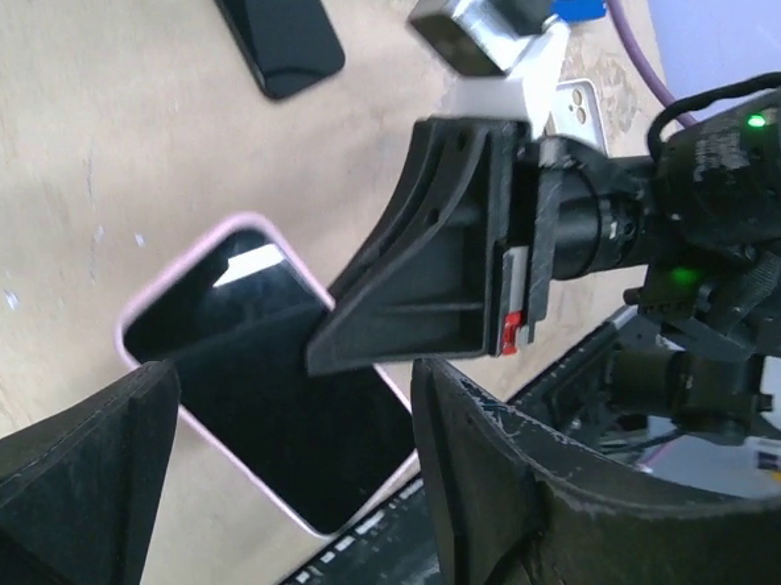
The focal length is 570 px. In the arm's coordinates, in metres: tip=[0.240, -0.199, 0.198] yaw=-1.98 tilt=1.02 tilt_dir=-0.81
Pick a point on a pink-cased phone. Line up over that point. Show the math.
Pink-cased phone: pixel (242, 222)
Spot straight below the gripper: (192, 352)
Error right in the picture ≈ 0.013 m
Error up in the picture ≈ 0.049 m
Picture right, in the arm's axes = (cos(yaw), sin(yaw)) = (cos(-1.98), sin(-1.98)) = (-0.398, -0.917)
Picture up, in the arm's axes = (-sin(yaw), cos(yaw)) = (0.917, -0.398)
Move = error right × picture right + error up × picture up = 0.013 × (-0.398, -0.917) + 0.049 × (0.917, -0.398) = (0.040, -0.031) m
Goal = tip + move = (0.240, -0.199) + (0.040, -0.031) = (0.280, -0.230) m
Length of the move = √(0.040² + (-0.031)²) = 0.051 m
Lined up to begin with (within 0.02 m)? 0.051 ≥ 0.02, so no
